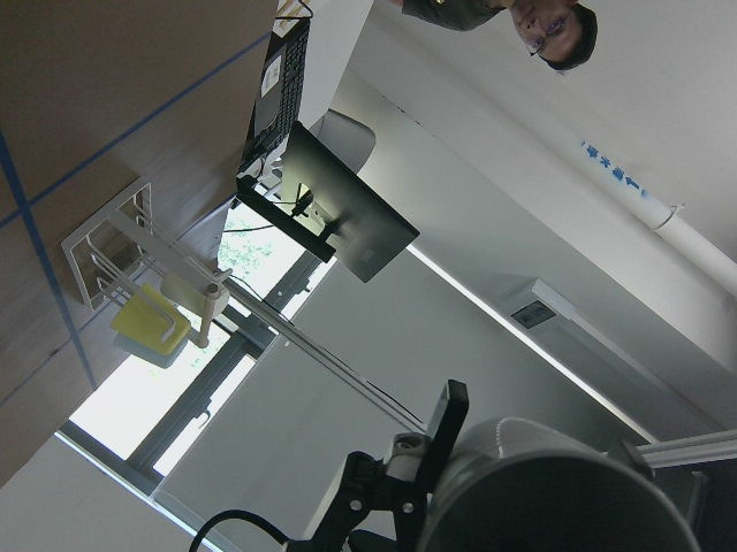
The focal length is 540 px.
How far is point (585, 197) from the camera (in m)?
2.481
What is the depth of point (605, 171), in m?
2.420
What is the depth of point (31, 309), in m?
0.671
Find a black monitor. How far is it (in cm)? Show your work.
Position in the image: (331, 213)
Edge pixels: (282, 172), (384, 266)
Apparent size = √((384 − 282)² + (266 − 172)²) = 139 px
True size ≈ 31.3 cm
Depth = focal length × true size ÷ apparent size = 540 × 31.3 ÷ 139 = 121.6 cm
